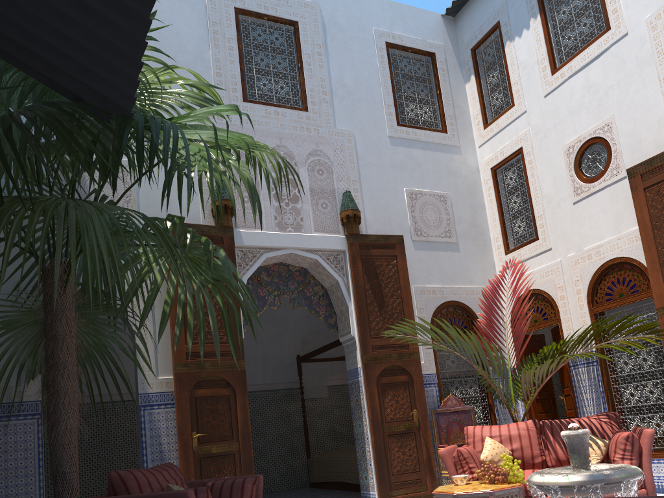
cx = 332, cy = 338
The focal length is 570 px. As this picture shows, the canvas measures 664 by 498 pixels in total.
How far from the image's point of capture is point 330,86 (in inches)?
220

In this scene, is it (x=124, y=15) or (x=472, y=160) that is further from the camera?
(x=472, y=160)

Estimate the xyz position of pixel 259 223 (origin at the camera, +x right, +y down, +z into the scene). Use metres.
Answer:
(-0.64, -1.01, 4.95)

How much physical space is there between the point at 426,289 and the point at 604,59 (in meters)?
2.45

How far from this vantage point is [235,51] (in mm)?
5198

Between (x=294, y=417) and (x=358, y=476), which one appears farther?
(x=294, y=417)

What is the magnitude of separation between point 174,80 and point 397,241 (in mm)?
2605

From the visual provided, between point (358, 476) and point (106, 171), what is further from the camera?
point (358, 476)

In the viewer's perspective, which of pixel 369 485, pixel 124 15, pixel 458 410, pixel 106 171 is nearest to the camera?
pixel 124 15

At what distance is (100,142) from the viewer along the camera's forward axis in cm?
225

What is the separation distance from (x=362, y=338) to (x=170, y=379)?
67.2 inches

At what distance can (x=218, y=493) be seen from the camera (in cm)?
328

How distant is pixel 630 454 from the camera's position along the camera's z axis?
3.53 m

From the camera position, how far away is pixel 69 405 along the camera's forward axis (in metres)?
2.92

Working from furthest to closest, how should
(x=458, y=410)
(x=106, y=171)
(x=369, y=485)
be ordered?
(x=458, y=410) → (x=369, y=485) → (x=106, y=171)

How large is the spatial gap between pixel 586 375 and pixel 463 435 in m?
1.21

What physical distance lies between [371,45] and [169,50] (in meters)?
2.15

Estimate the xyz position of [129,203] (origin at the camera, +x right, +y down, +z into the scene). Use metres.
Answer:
(-1.61, -1.08, 4.51)

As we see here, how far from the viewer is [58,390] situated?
2.92 m

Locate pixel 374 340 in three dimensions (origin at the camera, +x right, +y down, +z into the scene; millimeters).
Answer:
(382, 12, 5115)

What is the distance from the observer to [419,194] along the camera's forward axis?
5778mm

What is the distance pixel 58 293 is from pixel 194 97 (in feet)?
4.68

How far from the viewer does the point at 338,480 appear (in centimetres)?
654
